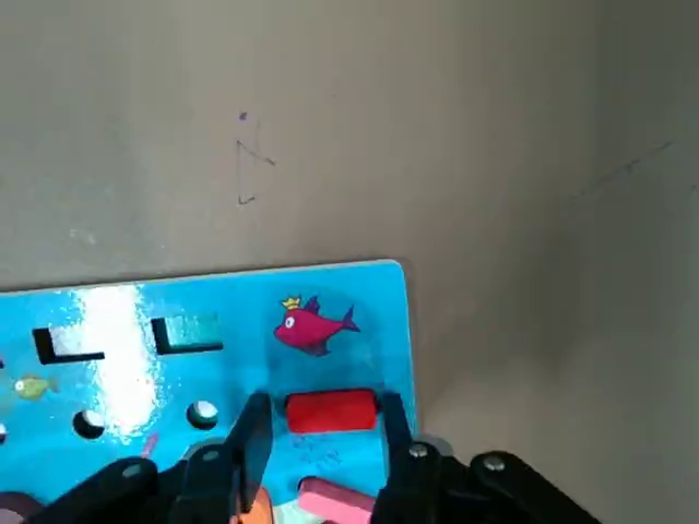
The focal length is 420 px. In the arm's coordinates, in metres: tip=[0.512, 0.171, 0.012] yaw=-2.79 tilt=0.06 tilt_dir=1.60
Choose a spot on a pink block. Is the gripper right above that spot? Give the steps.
Pink block: at (341, 504)
Spot straight below the gripper: (327, 411)
Error right in the picture ≈ 0.005 m
Error up in the picture ≈ -0.038 m
Picture right, in the arm's axes = (cos(yaw), sin(yaw)) = (cos(-2.79), sin(-2.79)) = (-0.939, -0.344)
Picture up, in the arm's axes = (-sin(yaw), cos(yaw)) = (0.344, -0.939)
Move = error right · picture right + error up · picture up = 0.005 · (-0.939, -0.344) + (-0.038) · (0.344, -0.939) = (-0.018, 0.034) m
New position = tip + move = (0.512, 0.171) + (-0.018, 0.034) = (0.494, 0.205) m
Distance to move = √((-0.018)² + 0.034²) = 0.038 m
Lined up (within 0.02 m)? 0.038 ≥ 0.02, so no
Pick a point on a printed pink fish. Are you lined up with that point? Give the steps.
Printed pink fish: at (304, 330)
Spot straight below the gripper: (327, 411)
Error right in the picture ≈ -0.008 m
Error up in the picture ≈ 0.030 m
Picture right, in the arm's axes = (cos(yaw), sin(yaw)) = (cos(-2.79), sin(-2.79)) = (-0.939, -0.344)
Picture up, in the arm's axes = (-sin(yaw), cos(yaw)) = (0.344, -0.939)
Move = error right · picture right + error up · picture up = -0.008 · (-0.939, -0.344) + 0.030 · (0.344, -0.939) = (0.018, -0.025) m
New position = tip + move = (0.512, 0.171) + (0.018, -0.025) = (0.530, 0.146) m
Distance to move = √(0.018² + (-0.025)²) = 0.031 m
Lined up (within 0.02 m)? 0.031 ≥ 0.02, so no
